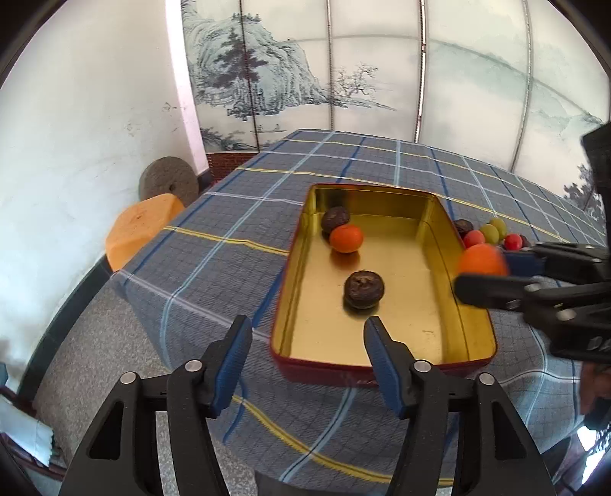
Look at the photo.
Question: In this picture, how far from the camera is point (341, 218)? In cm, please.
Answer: 28.5cm

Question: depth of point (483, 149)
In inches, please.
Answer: 28.9in

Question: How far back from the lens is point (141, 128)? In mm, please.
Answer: 1057mm

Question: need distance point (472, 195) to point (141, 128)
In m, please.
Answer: 1.703m

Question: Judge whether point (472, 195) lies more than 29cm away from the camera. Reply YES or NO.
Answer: YES

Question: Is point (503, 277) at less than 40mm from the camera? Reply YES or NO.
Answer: NO

